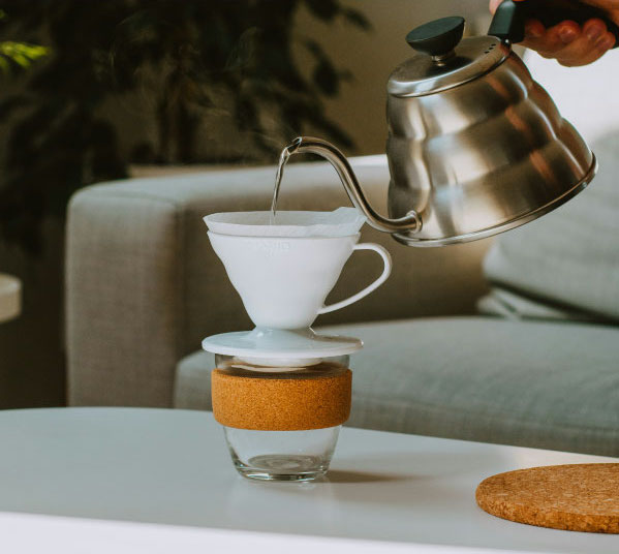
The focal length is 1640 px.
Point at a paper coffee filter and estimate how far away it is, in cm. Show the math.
Pixel: (286, 222)
Edge pixels: (206, 222), (365, 220)
Span in the image = sqrt((365 - 206)**2 + (222 - 220)**2) = 159 px
True span ~ 10.6 cm
Depth = focal length * true span / span in the image = 1640 * 10.6 / 159 = 109.3 cm
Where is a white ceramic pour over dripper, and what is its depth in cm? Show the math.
Pixel: (287, 280)
Edge pixels: (269, 363), (304, 212)
Span in the image = sqrt((304 - 269)**2 + (363 - 212)**2) = 155 px
True span ~ 10.1 cm
Depth = focal length * true span / span in the image = 1640 * 10.1 / 155 = 106.9 cm
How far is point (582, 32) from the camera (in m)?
1.17
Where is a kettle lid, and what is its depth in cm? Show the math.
Pixel: (444, 58)
Edge pixels: (390, 77), (499, 40)
Span in the image = sqrt((499 - 390)**2 + (77 - 40)**2) = 115 px
True span ~ 7.5 cm
Depth = focal length * true span / span in the image = 1640 * 7.5 / 115 = 107.0 cm
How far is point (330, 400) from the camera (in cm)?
108.4
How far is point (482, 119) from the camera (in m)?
1.05
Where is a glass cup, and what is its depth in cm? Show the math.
Pixel: (282, 442)
Edge pixels: (277, 480), (287, 367)
Span in the image = sqrt((287 - 277)**2 + (480 - 367)**2) = 113 px
True span ~ 7.6 cm
Depth = focal length * true span / span in the image = 1640 * 7.6 / 113 = 110.3 cm
